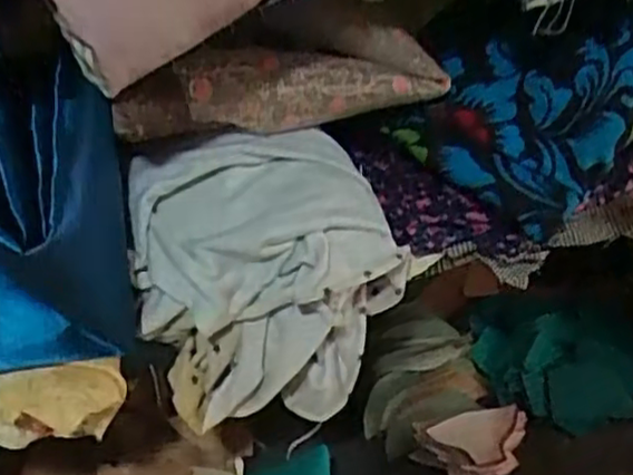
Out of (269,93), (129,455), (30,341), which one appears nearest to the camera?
(30,341)

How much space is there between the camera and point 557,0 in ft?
1.554

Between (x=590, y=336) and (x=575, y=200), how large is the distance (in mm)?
292

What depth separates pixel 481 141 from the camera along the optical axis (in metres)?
0.574

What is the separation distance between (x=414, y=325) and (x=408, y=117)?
27.1 cm

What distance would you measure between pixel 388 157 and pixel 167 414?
13.13 inches

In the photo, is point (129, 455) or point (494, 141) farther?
point (129, 455)

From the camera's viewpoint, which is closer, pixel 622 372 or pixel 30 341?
pixel 30 341

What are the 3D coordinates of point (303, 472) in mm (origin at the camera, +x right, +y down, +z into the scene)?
(-11, 198, 647)

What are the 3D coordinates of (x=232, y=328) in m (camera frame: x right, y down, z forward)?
(-0.058, 0.063, 0.528)

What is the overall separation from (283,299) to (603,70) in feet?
0.940

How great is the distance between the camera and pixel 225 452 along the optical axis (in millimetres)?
724

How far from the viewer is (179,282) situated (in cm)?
51.5

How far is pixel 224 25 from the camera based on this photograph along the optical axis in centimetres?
43.7

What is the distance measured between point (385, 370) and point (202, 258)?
30.8 cm

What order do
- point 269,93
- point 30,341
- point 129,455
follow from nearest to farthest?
1. point 30,341
2. point 269,93
3. point 129,455

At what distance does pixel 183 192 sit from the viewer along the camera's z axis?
0.531 m

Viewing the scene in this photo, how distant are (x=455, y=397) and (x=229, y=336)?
31.8 cm

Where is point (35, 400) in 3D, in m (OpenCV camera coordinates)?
(-0.180, 0.105, 0.490)

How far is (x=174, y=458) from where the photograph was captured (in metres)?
0.719

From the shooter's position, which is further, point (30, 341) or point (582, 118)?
point (582, 118)

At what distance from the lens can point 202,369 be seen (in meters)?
0.542

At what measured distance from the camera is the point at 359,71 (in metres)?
0.558
